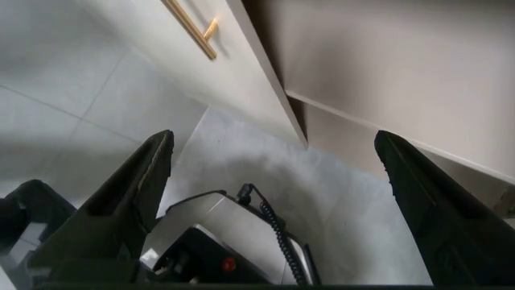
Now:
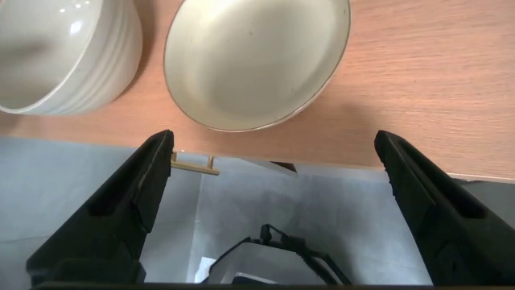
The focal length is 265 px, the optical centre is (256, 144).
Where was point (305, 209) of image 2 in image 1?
[299, 191]
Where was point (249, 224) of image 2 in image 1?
[232, 184]
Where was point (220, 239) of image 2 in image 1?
[195, 188]
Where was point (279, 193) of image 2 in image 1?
[278, 164]
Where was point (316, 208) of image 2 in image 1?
[312, 194]
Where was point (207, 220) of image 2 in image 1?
[190, 164]
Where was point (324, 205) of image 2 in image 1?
[322, 195]
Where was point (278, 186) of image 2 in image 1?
[279, 155]
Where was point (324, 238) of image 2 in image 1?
[307, 230]
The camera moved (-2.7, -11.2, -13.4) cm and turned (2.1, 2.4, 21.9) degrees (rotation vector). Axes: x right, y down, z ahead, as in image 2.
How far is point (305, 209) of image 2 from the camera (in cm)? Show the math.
Match in image 1: (299, 191)
Lens distortion: small
With the camera's turn undone = (299, 191) rotated by (-2.1, -2.4, -21.9) degrees = (304, 183)
Shift in y = 183 - 209 = -26 px
Pixels from centre = 183 - 144 = 39 px
Depth = (focal length × move down - pixels from centre × move ahead) / shift = (265 × (-11.2) - 39 × (-13.4)) / (-26) = (-2968 - (-522.6)) / (-26) = -2445.4 / (-26) = 94.1 cm
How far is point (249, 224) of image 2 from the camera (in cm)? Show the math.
Match in image 1: (232, 184)
Lens distortion: small
With the camera's turn undone = (232, 184) rotated by (-2.1, -2.4, -21.9) degrees = (240, 202)
Shift in y = 202 - 224 = -22 px
Pixels from centre = 202 - 144 = 58 px
Depth = (focal length × move down - pixels from centre × move ahead) / shift = (265 × (-11.2) - 58 × (-13.4)) / (-22) = (-2968 - (-777.2)) / (-22) = -2190.8 / (-22) = 99.6 cm
